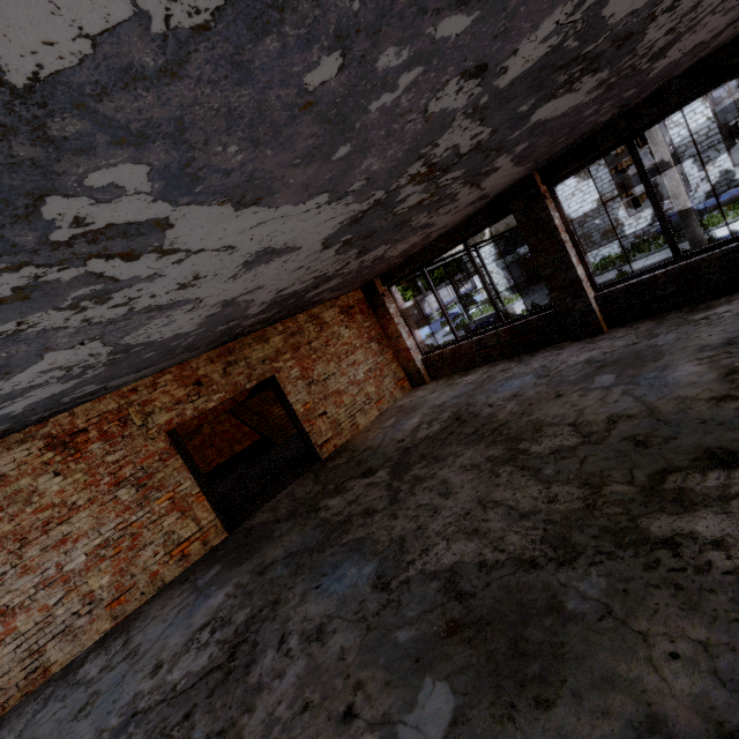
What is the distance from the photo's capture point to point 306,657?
306 cm

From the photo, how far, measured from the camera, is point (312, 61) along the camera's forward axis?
1.48 metres

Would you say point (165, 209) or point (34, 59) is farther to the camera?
point (165, 209)

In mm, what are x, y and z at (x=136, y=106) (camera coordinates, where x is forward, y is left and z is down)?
(1271, 800, -903)

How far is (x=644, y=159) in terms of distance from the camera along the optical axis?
26.1 metres

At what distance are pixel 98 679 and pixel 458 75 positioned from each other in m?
6.88

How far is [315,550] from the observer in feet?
15.3

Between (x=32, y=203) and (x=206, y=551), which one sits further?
(x=206, y=551)

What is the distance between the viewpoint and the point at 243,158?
1.86 meters

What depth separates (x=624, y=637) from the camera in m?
2.04

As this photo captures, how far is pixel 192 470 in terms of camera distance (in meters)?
7.14

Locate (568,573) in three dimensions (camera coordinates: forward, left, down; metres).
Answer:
(2.58, -1.39, 1.42)

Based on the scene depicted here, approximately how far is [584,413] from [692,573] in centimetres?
251

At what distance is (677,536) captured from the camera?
244cm

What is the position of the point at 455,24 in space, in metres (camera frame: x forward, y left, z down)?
(1.71, -0.40, -1.59)

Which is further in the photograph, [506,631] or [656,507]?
[656,507]

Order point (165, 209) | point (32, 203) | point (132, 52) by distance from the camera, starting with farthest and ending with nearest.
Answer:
point (165, 209) > point (32, 203) > point (132, 52)

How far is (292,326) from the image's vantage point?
8.70 meters

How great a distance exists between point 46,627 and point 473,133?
315 inches

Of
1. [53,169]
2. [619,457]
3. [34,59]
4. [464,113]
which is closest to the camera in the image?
[34,59]

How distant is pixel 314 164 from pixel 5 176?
150 centimetres

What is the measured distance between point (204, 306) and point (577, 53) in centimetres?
397

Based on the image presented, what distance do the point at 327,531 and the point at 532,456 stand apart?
2.81m
